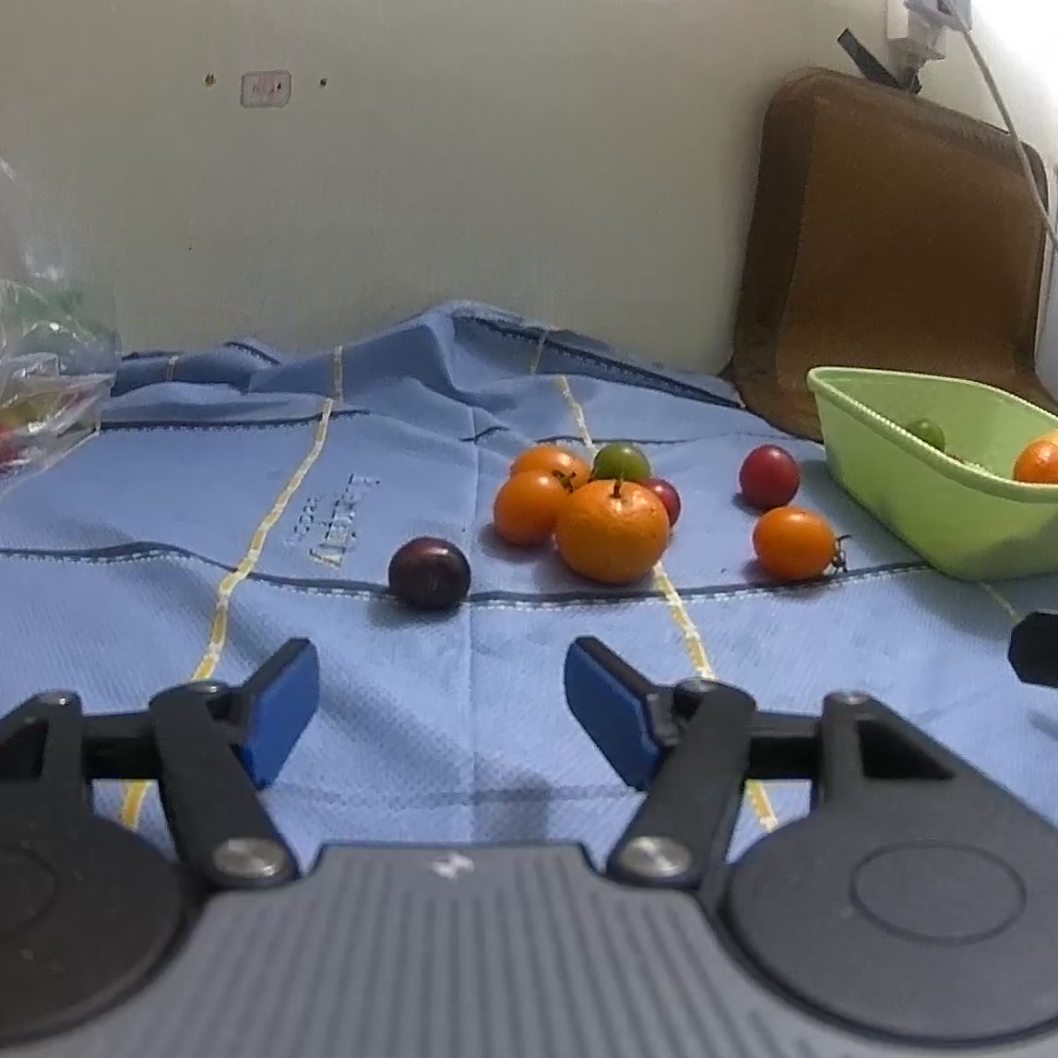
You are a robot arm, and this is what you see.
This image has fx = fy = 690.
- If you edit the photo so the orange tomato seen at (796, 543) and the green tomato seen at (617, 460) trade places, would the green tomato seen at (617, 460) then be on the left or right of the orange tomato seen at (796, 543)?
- Right
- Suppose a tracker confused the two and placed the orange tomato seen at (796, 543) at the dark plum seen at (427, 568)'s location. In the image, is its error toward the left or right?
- Left
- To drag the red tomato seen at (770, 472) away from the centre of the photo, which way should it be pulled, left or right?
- Right
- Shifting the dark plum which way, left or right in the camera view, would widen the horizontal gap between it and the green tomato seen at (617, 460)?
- Left
